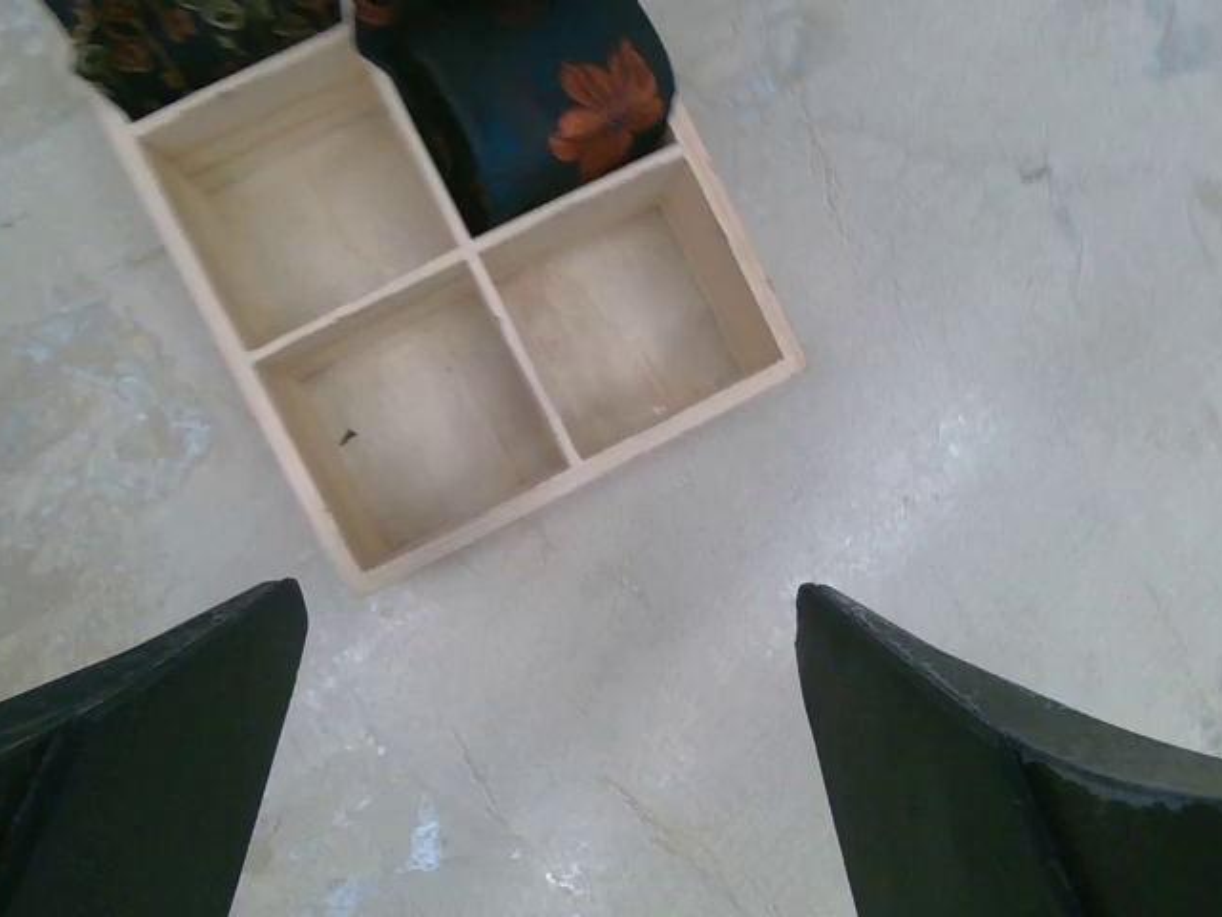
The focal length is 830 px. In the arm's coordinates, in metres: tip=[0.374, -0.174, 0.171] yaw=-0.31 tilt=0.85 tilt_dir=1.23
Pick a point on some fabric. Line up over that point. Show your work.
Fabric: pixel (157, 46)
Going straight down, the gripper lands at: (547, 531)
Gap right in the image: about -0.114 m
Gap up in the image: about 0.143 m
Image right, in the arm's axes = (cos(yaw), sin(yaw)) = (cos(-0.31), sin(-0.31)) = (0.952, -0.305)
Image up, in the arm's axes = (-sin(yaw), cos(yaw)) = (0.305, 0.952)
Move = gap right * image right + gap up * image up = -0.114 * (0.952, -0.305) + 0.143 * (0.305, 0.952) = (-0.065, 0.171) m
Target = tip + move = (0.374, -0.174) + (-0.065, 0.171) = (0.309, -0.003) m
Length of the move = sqrt((-0.065)^2 + 0.171^2) = 0.183 m
Lined up before moving (within 0.02 m)? 0.183 >= 0.02, so no
